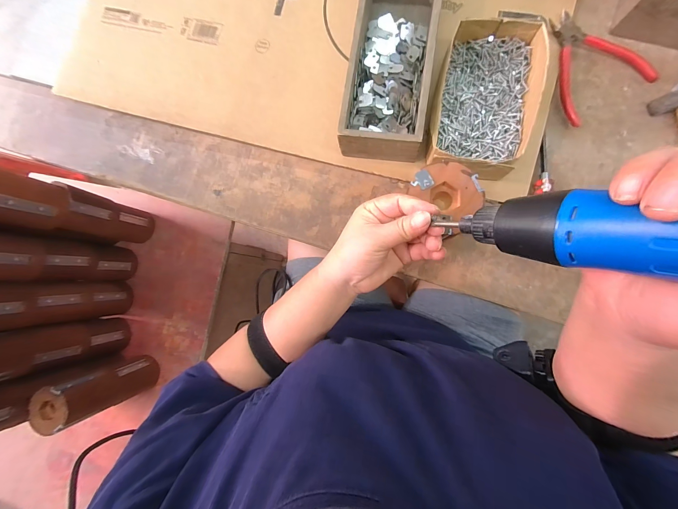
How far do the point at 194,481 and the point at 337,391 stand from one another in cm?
9.9

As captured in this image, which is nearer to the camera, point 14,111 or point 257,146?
point 257,146

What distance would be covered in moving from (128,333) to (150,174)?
42.8 centimetres

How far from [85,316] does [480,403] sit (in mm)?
740

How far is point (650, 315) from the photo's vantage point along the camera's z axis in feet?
0.40

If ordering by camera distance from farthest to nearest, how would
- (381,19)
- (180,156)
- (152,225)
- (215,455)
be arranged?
(152,225), (180,156), (381,19), (215,455)

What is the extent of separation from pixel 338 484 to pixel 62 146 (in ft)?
2.05

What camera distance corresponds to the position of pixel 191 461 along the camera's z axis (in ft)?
0.61

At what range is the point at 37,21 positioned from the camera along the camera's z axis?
480 millimetres

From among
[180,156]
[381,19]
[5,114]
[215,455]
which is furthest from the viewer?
[5,114]

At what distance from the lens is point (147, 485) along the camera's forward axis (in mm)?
175

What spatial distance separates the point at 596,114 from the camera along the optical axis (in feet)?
1.25

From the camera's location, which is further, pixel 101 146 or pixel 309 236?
pixel 101 146

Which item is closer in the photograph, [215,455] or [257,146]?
[215,455]

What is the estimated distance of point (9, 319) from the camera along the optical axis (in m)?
0.45

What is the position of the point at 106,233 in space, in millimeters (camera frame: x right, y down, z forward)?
(-488, -44, 604)

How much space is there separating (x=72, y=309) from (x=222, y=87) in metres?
0.51

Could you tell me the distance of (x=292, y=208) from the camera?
0.42 metres

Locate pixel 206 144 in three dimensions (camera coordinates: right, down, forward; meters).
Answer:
(-0.206, -0.170, 0.446)

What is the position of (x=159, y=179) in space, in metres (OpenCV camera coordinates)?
(-0.279, -0.116, 0.448)

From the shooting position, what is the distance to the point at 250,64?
0.43 m

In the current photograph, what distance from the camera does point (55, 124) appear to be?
0.47 meters

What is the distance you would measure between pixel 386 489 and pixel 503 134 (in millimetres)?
373
